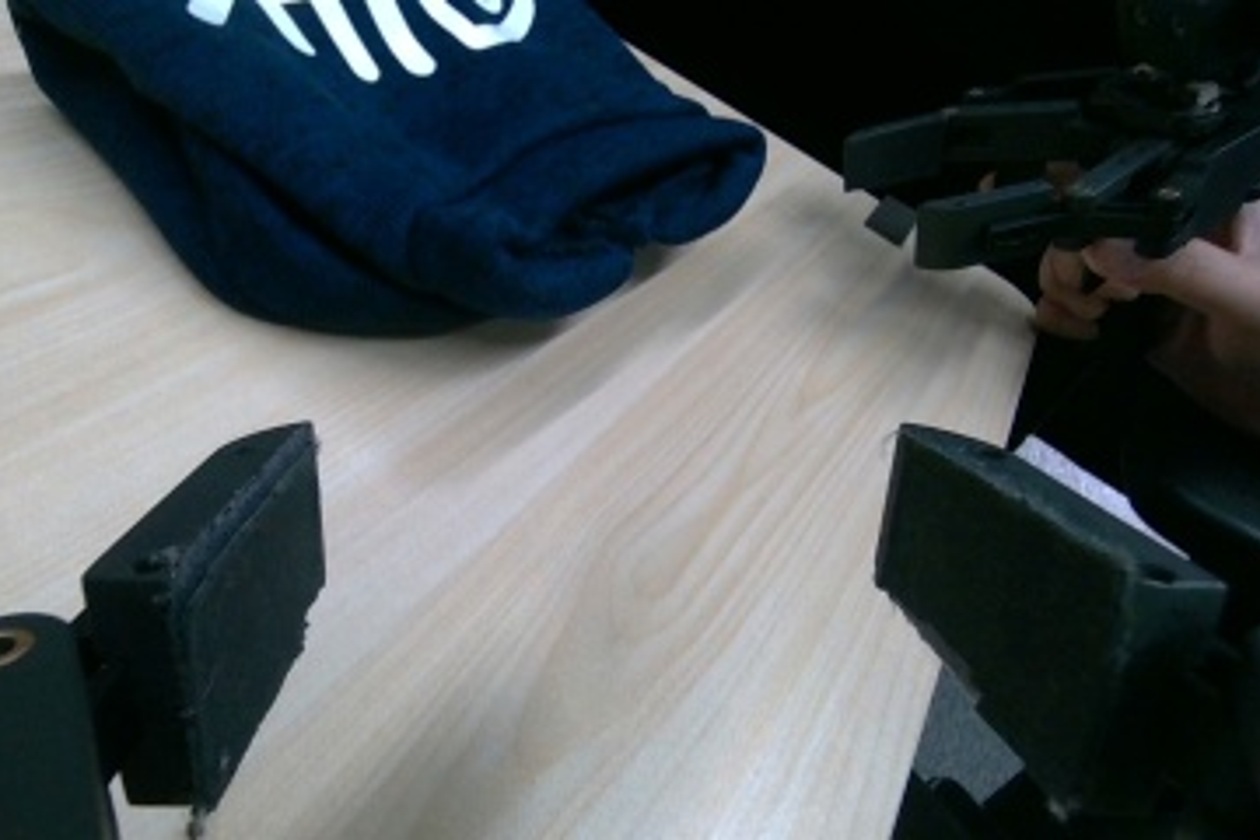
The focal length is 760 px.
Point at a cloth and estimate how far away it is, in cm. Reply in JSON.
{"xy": [407, 166], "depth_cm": 19.9}
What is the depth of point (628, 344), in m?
0.243
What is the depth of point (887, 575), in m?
0.095
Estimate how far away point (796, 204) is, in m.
0.354
